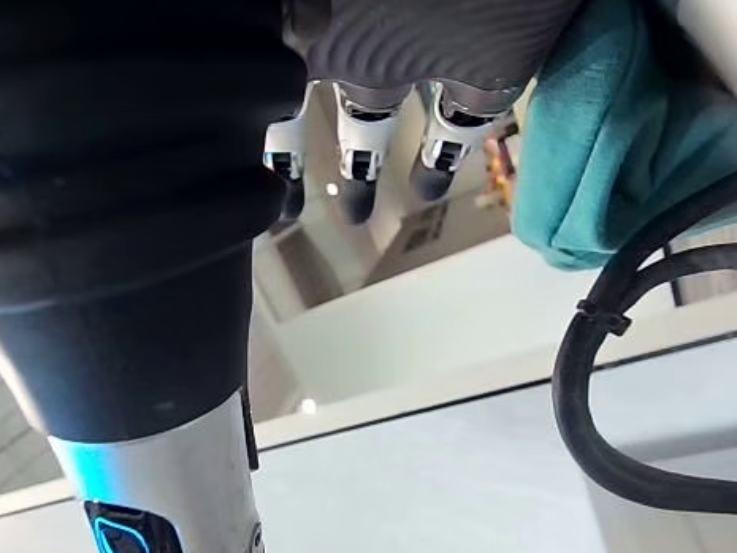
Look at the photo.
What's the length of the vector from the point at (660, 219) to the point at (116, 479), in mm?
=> Around 153 mm, point to point.
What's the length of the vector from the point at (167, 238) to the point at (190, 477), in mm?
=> Around 33 mm, point to point.
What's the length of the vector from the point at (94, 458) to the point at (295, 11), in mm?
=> Around 65 mm, point to point.
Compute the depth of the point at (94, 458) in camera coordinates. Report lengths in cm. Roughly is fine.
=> 6 cm, roughly.
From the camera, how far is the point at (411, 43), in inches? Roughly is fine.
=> 4 in.
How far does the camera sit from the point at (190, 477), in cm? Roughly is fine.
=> That's 6 cm.
